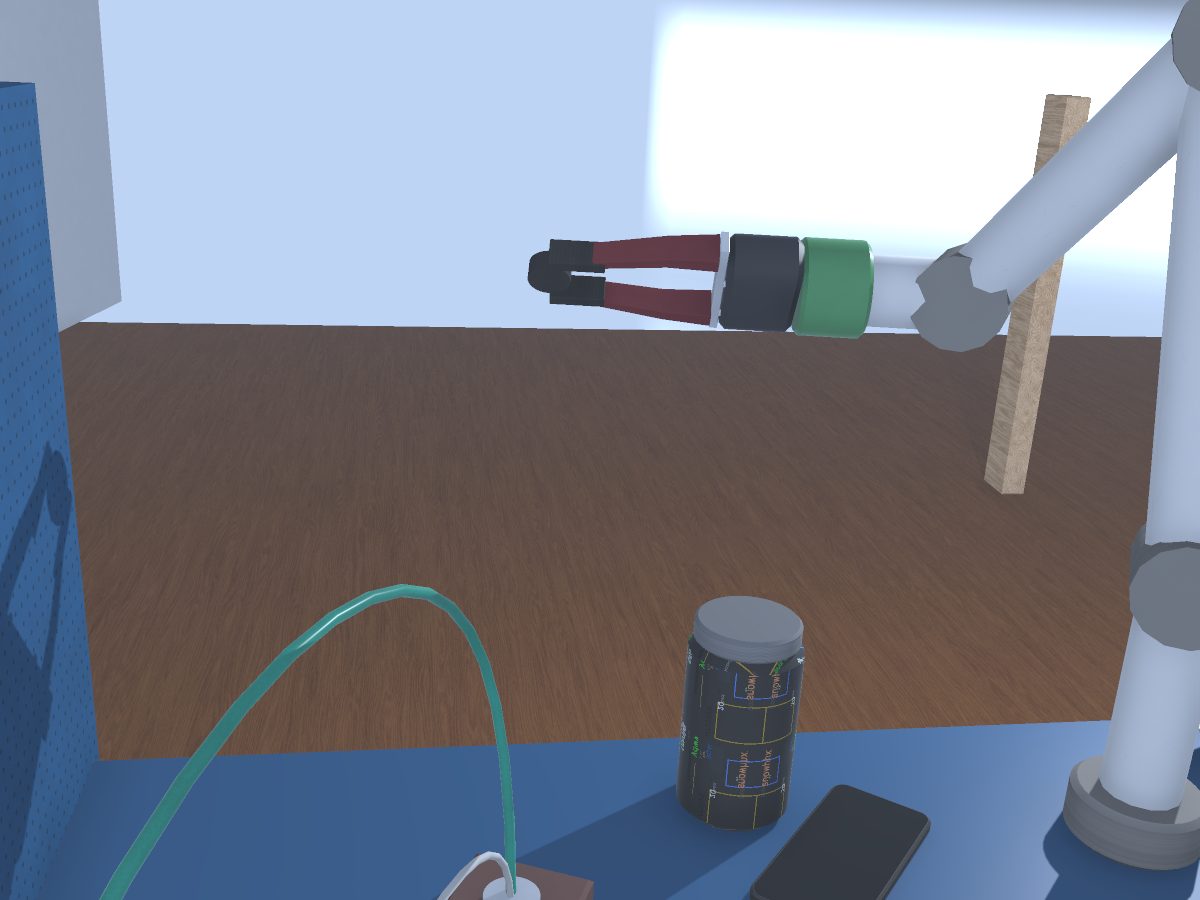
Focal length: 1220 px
How far from the camera would you say the cap at (546,276) is, in centimetres? Tell me briefly.

85.3 cm from the camera.

The phone at (845,850) or the spot at pixel (179,335): which one is farther away from the camera? Tell me briefly.

The spot at pixel (179,335) is further.

Can you tell if the spot at pixel (408,341) is more than 640 cm away from the camera? Yes or no?

No.

Tell me how far into the scene the jar at (740,712) sits, measured from the camera. Give it in centimetres. Tell me briefly.

The depth is 75.3 cm.

In this image, which is closer: the spot at pixel (798,727) or the spot at pixel (54,641)? Tell me briefly.

I'd say the spot at pixel (54,641).

Guess how far the spot at pixel (757,714) is from the lens. Give it in centimetres. Tell me briefly.

The depth is 75.3 cm.

Check whether the distance from the camera to the spot at pixel (703,770) exceeds 200 cm. Yes or no?

No.

